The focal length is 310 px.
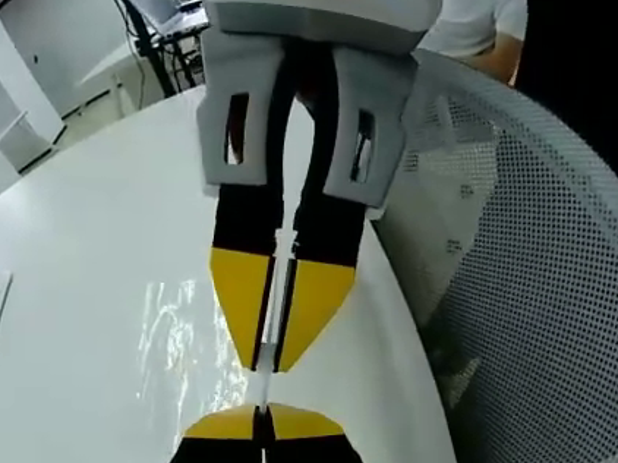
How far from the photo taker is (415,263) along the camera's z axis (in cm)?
27.9

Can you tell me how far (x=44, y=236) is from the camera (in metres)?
0.41

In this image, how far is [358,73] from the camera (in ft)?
0.34

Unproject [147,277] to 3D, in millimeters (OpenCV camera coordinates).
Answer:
(-178, 49, 308)

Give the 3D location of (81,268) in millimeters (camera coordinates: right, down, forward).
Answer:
(-305, 45, 334)

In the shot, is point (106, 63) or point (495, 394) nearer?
point (495, 394)

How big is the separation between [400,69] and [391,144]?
3.0 centimetres

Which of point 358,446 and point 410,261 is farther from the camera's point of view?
point 410,261

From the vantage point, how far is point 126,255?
13.17 inches

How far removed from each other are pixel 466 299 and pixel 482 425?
0.10 metres

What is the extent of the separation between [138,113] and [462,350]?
800mm

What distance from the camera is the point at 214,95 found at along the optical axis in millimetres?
102

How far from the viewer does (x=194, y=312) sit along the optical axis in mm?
271

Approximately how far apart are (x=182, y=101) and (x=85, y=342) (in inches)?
21.85

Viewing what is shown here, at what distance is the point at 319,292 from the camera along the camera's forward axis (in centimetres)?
11.4

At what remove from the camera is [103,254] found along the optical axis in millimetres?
344

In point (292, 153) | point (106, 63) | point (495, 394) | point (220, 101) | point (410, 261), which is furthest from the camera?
point (106, 63)
